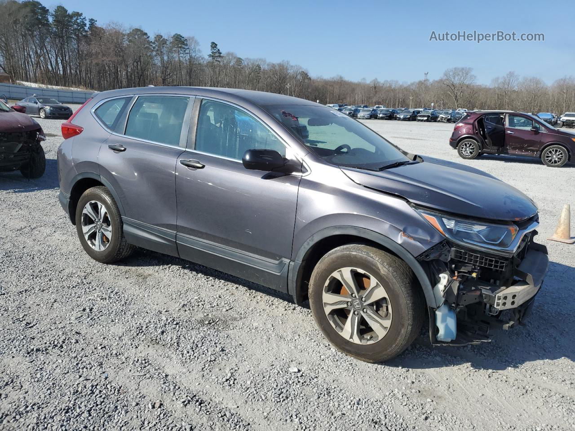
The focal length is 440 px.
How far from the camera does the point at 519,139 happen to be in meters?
14.7

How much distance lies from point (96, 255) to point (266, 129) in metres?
2.50

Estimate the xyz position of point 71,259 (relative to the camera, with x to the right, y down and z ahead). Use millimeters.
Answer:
(-2407, 488, 4906)

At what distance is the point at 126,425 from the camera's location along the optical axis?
2441 millimetres

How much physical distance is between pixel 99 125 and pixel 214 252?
207 cm

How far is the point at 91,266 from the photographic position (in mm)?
4711

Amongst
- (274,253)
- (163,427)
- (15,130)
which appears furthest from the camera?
(15,130)

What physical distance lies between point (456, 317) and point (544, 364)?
3.07 ft

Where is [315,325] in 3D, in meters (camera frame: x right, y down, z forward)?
(0.23, 0.92, 3.67)

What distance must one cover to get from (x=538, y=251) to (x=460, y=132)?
44.0 ft

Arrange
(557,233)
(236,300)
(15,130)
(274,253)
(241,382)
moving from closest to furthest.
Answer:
(241,382) → (274,253) → (236,300) → (557,233) → (15,130)

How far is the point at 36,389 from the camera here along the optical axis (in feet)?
8.89

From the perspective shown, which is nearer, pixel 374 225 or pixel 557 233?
pixel 374 225

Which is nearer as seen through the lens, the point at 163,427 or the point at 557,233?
the point at 163,427

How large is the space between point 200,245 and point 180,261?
1276 mm

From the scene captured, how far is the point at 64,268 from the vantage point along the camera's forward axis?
4.64 metres

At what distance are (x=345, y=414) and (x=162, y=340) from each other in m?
1.50

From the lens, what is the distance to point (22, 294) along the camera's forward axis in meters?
4.02

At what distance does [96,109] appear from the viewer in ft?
15.8

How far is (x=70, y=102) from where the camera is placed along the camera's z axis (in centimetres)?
5409

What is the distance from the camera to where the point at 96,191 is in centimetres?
457

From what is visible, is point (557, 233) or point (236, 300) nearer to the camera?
point (236, 300)

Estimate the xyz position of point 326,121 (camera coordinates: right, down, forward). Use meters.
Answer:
(0.36, -0.86, 4.05)
